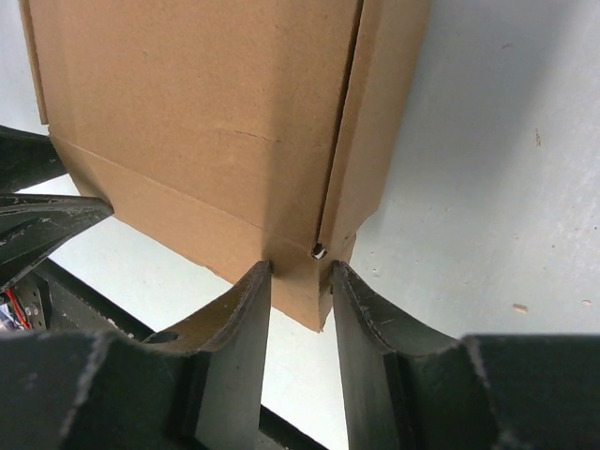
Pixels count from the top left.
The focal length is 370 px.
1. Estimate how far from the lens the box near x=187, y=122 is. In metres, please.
0.145 m
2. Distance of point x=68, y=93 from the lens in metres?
0.182 m
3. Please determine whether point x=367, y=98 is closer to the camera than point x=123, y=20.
Yes
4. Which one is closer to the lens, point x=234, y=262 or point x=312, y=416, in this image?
Point x=234, y=262
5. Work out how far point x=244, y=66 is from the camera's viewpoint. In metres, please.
0.121 m
